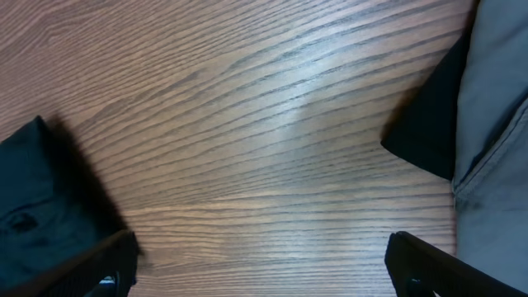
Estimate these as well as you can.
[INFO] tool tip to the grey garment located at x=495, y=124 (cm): 15.8
